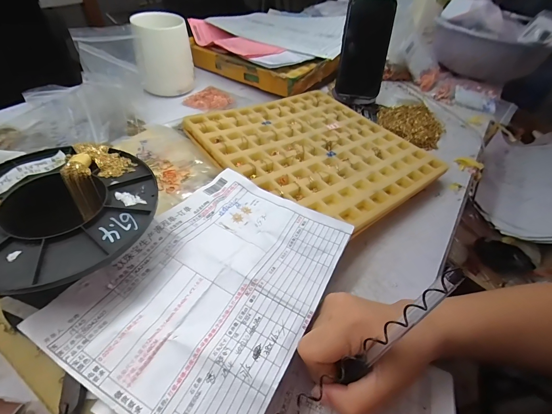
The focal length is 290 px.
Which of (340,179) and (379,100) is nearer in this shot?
(340,179)

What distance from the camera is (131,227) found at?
19.2 centimetres

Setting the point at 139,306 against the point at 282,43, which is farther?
the point at 282,43

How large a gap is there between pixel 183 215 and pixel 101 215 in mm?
72

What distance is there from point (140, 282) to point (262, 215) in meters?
0.121

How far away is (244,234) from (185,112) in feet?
0.986

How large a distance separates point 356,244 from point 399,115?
304 mm

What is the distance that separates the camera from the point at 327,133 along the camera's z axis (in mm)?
422

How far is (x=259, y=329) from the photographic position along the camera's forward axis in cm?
19.7

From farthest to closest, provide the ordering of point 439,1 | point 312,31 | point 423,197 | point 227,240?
point 439,1 > point 312,31 > point 423,197 > point 227,240

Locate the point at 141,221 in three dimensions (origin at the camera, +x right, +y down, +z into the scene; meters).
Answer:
(-0.091, 0.010, 0.197)

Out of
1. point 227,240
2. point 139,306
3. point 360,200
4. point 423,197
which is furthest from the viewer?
point 423,197

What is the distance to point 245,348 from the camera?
187 mm

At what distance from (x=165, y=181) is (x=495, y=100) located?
68.1cm

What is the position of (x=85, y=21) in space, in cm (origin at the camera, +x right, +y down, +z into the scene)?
(-106.0, -102.9, 161.7)

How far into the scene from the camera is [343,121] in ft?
1.510

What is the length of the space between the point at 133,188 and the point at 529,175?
0.867m

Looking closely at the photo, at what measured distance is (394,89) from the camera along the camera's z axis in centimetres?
60.8

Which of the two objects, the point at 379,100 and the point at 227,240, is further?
the point at 379,100

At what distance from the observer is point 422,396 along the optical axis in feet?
0.723

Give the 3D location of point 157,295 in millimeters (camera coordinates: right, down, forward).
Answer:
(-83, 62, 205)

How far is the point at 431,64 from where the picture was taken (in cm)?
65.0

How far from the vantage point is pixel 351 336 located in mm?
181
